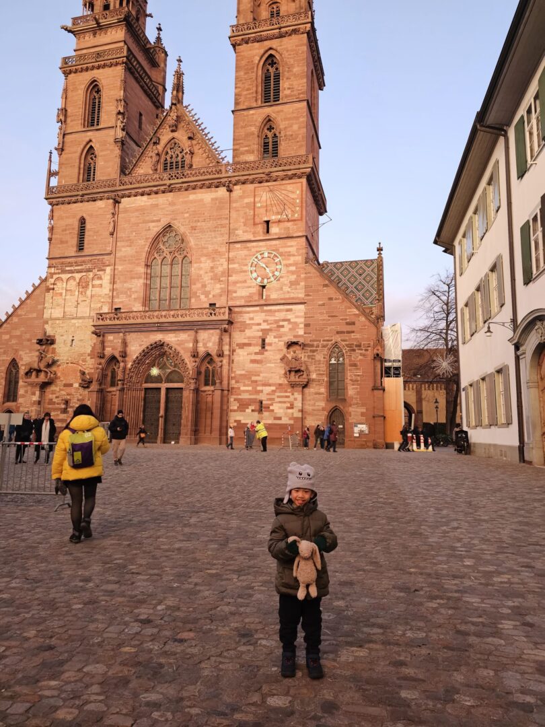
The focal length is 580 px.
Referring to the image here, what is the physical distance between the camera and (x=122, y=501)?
946 centimetres

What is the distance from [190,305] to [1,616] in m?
29.8

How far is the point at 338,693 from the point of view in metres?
2.86

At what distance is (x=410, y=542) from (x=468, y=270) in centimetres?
1884

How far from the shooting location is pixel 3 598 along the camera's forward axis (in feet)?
14.2

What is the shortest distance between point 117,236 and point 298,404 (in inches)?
609

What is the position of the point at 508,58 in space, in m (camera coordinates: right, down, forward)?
(5.80, -7.50, 14.16)

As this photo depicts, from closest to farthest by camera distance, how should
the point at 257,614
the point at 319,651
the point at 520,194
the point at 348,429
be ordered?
the point at 319,651
the point at 257,614
the point at 520,194
the point at 348,429

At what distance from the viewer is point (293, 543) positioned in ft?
10.1

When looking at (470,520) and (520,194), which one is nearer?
(470,520)

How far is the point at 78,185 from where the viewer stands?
36281 millimetres

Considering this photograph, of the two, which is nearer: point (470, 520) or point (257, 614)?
point (257, 614)

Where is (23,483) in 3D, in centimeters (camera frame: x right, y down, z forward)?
(-527, 255, 1222)

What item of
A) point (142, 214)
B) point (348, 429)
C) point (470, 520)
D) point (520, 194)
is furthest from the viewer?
point (142, 214)

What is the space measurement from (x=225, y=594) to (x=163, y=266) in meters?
31.4

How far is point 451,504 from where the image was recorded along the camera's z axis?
9000 mm

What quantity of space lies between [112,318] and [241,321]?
25.3ft

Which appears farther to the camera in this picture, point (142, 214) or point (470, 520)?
point (142, 214)

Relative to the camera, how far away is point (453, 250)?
2731 centimetres

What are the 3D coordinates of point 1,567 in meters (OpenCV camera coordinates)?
(-2.46, 1.85, 5.24)

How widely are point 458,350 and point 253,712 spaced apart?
971 inches

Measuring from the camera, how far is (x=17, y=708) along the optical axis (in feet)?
8.87

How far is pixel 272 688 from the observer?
9.58 feet
